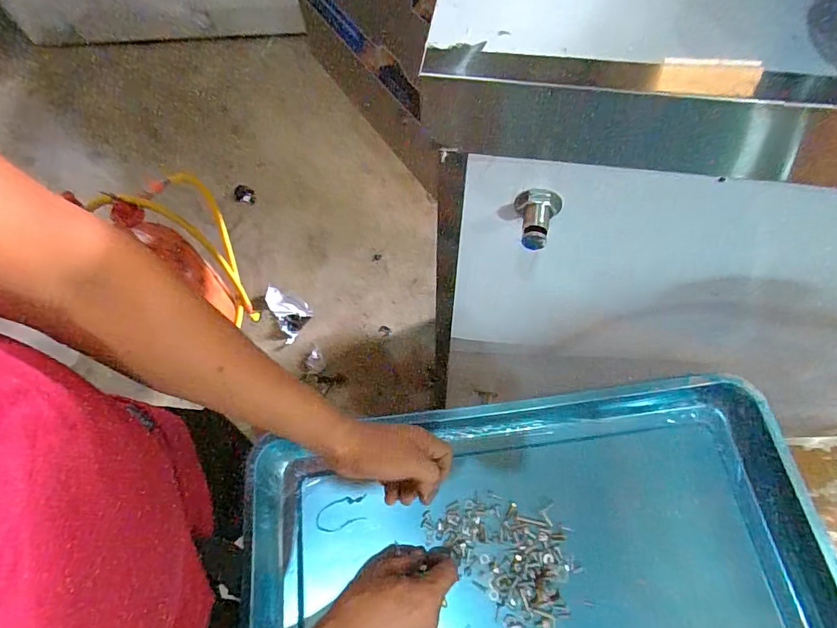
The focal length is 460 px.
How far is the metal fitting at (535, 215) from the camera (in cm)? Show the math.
Edges: (537, 188), (537, 250)
Real size ≈ 4.7 cm
Size in pixels = 250 - 188 = 62 px
Depth = focal length * real size / size in pixels = 460 * 4.7 / 62 = 34.9 cm
